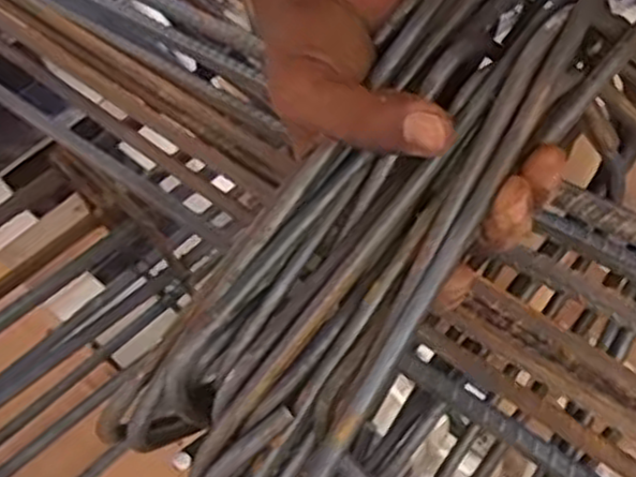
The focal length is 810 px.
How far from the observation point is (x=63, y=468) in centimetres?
74.7

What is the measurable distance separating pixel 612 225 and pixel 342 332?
0.12 m

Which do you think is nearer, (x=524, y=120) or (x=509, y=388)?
(x=524, y=120)

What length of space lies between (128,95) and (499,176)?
11.77 inches

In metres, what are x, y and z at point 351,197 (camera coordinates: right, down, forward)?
(0.015, -0.015, 0.309)

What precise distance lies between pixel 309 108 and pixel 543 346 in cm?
13.7

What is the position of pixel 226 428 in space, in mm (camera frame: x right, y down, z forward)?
(-29, 66, 287)

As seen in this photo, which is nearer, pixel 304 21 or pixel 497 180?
pixel 497 180

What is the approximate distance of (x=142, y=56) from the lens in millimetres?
535

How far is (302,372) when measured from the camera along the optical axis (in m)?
0.29

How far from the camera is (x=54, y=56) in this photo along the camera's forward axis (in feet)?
1.79

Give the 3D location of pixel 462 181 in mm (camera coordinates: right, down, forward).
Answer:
(51, -20, 272)

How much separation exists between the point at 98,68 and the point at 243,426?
31.6 centimetres

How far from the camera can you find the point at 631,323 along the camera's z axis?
303 millimetres

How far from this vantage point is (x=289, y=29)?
0.30 metres

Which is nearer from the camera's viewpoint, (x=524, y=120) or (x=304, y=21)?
(x=524, y=120)

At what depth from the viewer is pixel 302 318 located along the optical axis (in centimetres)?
29.4

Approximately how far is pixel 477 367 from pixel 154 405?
12.7 centimetres

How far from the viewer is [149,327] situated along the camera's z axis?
797 mm

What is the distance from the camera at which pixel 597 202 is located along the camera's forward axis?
1.065 ft

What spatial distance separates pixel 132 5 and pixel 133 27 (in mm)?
24
